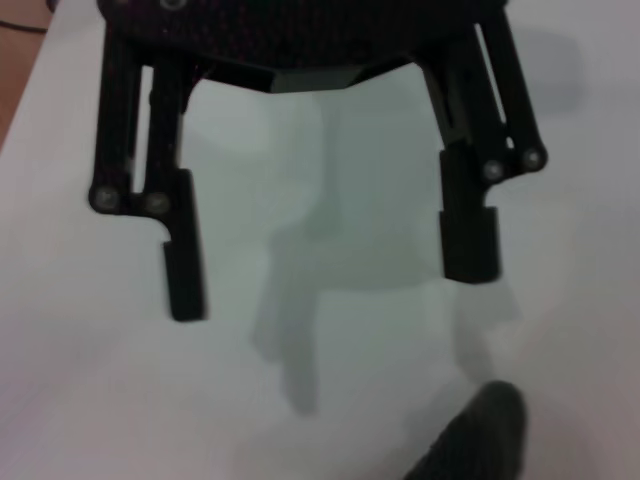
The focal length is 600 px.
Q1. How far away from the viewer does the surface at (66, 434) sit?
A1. 23.1 centimeters.

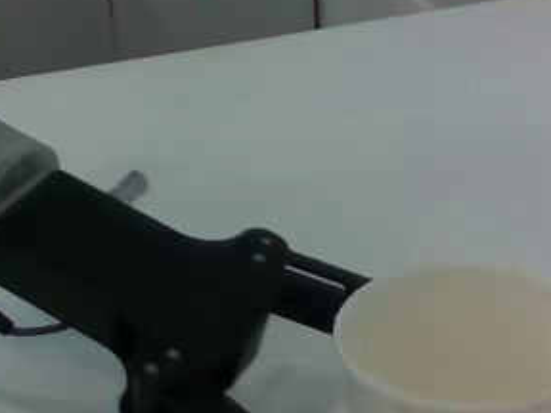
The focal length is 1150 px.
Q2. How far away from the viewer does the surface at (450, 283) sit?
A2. 37.0 centimeters.

